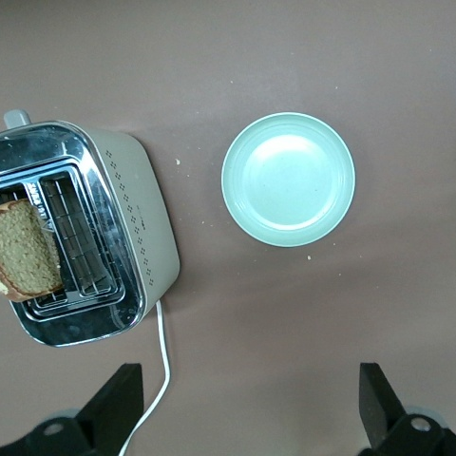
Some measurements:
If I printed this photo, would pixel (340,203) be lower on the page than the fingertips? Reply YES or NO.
NO.
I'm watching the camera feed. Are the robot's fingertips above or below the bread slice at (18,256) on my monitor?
Below.
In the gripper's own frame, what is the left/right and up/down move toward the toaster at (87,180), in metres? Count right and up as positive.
(-0.190, 0.097)
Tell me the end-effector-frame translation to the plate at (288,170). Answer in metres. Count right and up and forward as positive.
(0.029, 0.120, 0.407)
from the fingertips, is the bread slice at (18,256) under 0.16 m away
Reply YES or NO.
NO.
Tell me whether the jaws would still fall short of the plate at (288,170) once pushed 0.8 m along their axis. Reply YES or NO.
NO.
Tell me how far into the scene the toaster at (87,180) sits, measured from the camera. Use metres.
0.389
